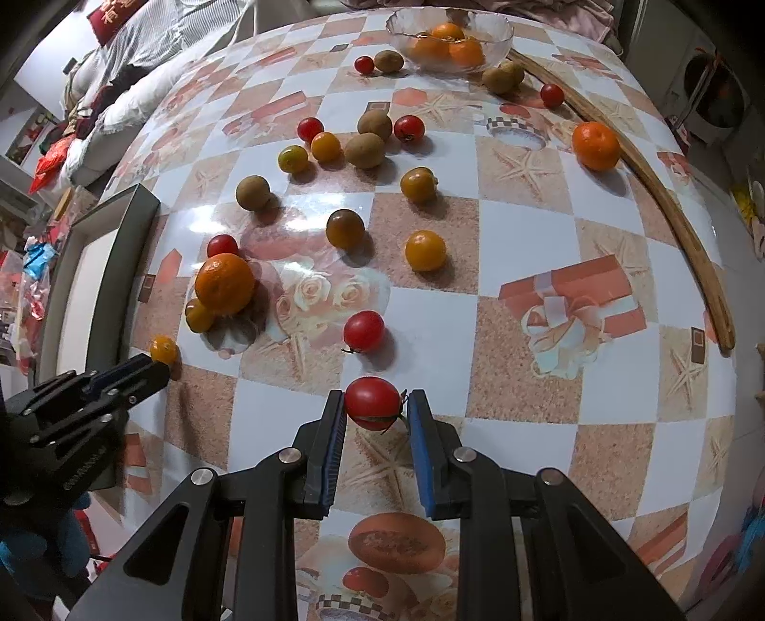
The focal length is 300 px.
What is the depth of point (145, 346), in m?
0.186
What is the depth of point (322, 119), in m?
0.202
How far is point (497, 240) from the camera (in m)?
0.155
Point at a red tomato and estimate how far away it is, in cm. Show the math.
Location: (373, 401)
Endpoints: (373, 376), (373, 431)
Span in pixels = 431 − 376 = 55 px
Actual span ≈ 2.2 cm
Depth = focal length × actual span ÷ span in pixels = 300 × 2.2 ÷ 55 = 12.0 cm
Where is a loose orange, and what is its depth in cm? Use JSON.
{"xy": [596, 145], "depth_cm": 13.0}
